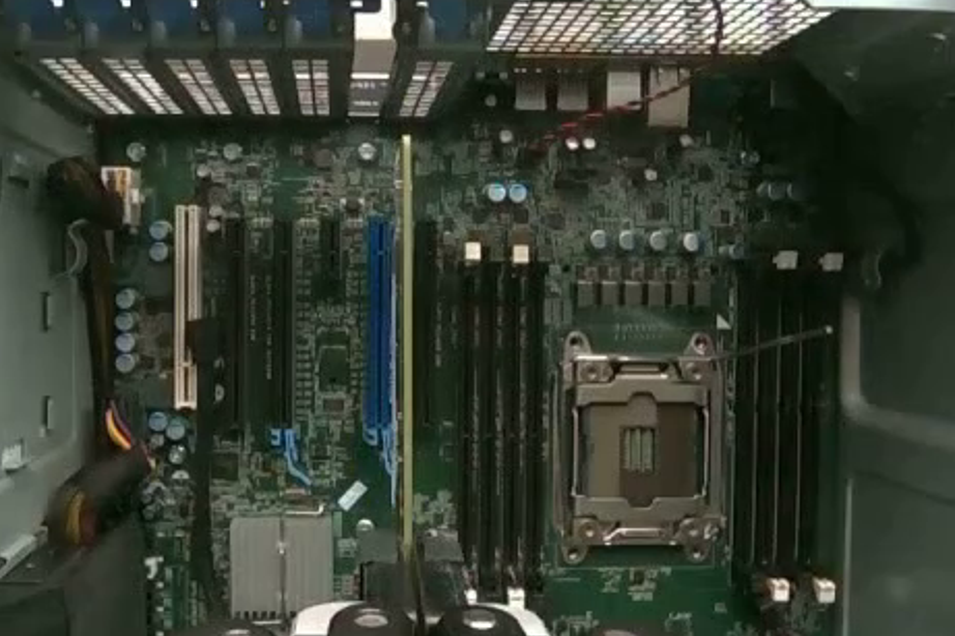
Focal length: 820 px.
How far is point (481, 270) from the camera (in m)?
0.35
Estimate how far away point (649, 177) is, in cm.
34.8
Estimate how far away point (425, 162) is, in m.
0.36
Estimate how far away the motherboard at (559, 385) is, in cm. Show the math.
Actual size ≈ 31.2 cm
Edges: (125, 412), (834, 368)
Size in the image = √((834 - 125)² + (412 - 368)²) = 710 px
Distance from the camera = focal length × actual size / size in the image = 820 × 31.2 / 710 = 36.0 cm
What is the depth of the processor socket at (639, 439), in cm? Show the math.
Actual size ≈ 8.2 cm
Edges: (639, 357), (639, 543)
Size in the image = 543 - 357 = 186 px
Distance from the camera = focal length × actual size / size in the image = 820 × 8.2 / 186 = 36.2 cm
